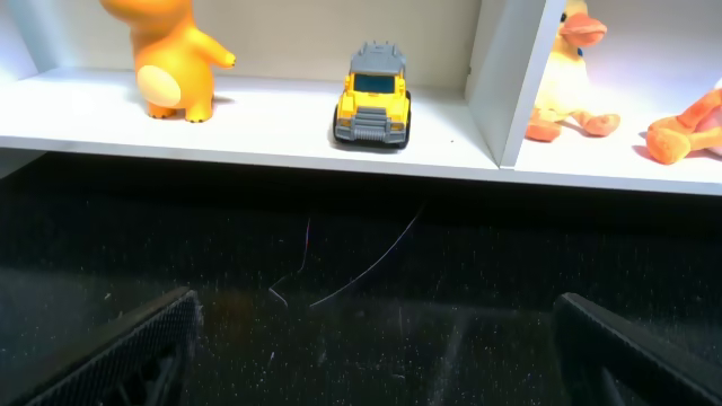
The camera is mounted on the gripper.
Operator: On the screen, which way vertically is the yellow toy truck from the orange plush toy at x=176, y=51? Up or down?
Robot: Down.
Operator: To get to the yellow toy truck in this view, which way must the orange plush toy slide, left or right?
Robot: Right.
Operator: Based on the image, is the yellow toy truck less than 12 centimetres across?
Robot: Yes.
